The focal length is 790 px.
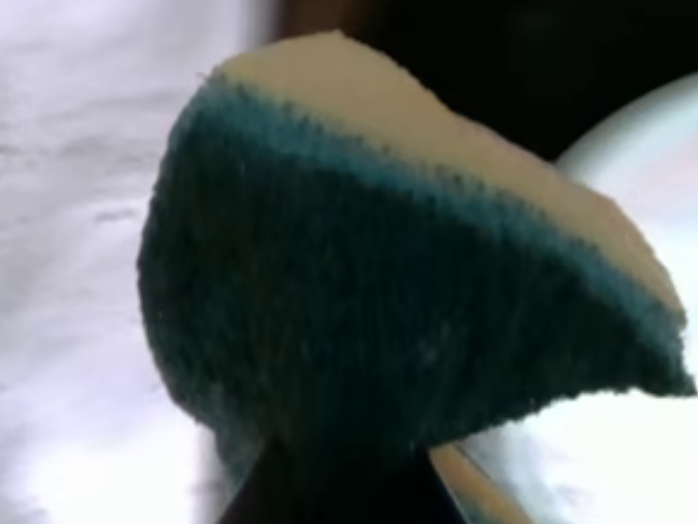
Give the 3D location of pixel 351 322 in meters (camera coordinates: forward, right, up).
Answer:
(0.096, 0.000, -0.007)

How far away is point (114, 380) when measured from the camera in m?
0.244

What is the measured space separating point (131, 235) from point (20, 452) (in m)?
0.076

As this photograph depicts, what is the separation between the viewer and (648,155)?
235 millimetres

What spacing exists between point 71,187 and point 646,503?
202 mm

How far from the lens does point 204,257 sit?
0.336ft

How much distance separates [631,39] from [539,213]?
162 mm

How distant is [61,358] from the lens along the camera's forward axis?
24.4 cm

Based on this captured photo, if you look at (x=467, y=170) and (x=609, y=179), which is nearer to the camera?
(x=467, y=170)

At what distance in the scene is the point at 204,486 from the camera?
0.247 meters

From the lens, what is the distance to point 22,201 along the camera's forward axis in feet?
0.784

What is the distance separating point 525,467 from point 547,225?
0.169 m

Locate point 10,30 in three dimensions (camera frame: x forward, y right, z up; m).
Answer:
(0.232, -0.103, 0.071)

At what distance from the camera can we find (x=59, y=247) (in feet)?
0.788

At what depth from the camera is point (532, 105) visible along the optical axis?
23.6cm

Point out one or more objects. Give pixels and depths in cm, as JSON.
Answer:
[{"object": "green-and-white sponge", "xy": [385, 286], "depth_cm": 9.5}]

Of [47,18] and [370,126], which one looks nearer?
[370,126]
